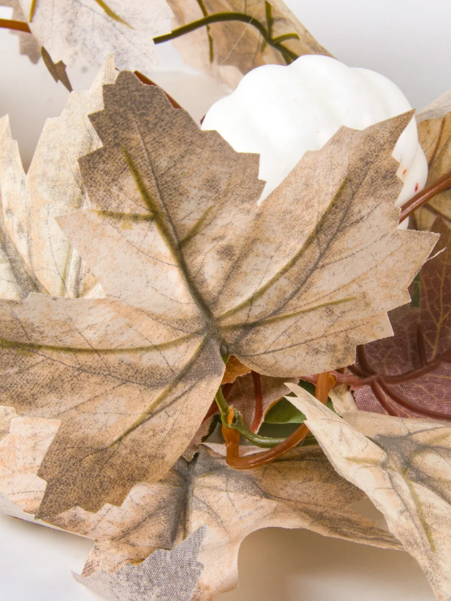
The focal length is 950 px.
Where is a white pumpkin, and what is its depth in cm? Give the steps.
Pixel: (312, 116)
Edges: (211, 107), (416, 126)
Size in pixels = √((416 - 211)² + (126 - 107)²) = 206 px
Physical size ≈ 4.8 cm
Distance = focal length · physical size / size in pixels = 950 · 4.8 / 206 = 22.1 cm
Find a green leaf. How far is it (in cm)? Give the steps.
Pixel: (290, 409)
Edges: (265, 422), (329, 399)
Size in pixels = √((329 - 265)² + (422 - 399)²) = 68 px
Physical size ≈ 1.8 cm
Distance = focal length · physical size / size in pixels = 950 · 1.8 / 68 = 25.1 cm
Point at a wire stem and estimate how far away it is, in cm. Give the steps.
Pixel: (228, 19)
Edges: (155, 37), (297, 39)
Size in pixels = √((297 - 155)² + (39 - 37)²) = 142 px
Physical size ≈ 3.9 cm
Distance = focal length · physical size / size in pixels = 950 · 3.9 / 142 = 26.1 cm
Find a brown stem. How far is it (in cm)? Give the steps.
Pixel: (281, 447)
Edges: (231, 466), (335, 379)
Size in pixels = √((335 - 231)² + (466 - 379)²) = 136 px
Physical size ≈ 2.9 cm
Distance = focal length · physical size / size in pixels = 950 · 2.9 / 136 = 20.3 cm
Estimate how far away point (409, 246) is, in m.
0.181
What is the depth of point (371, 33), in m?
0.276
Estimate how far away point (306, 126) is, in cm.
21.5
